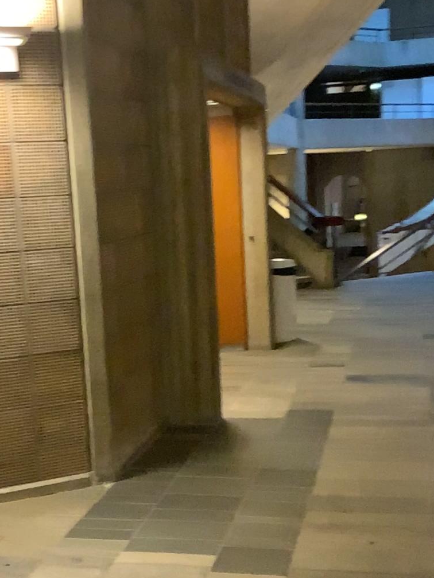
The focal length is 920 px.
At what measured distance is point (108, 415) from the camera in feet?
15.5

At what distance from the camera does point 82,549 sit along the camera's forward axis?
3.73 meters

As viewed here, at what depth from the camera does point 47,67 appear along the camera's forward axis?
428 cm

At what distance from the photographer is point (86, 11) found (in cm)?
454

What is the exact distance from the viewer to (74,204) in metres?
4.38

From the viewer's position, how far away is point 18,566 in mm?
3584

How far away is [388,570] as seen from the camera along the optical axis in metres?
3.42

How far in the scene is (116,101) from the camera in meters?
4.89
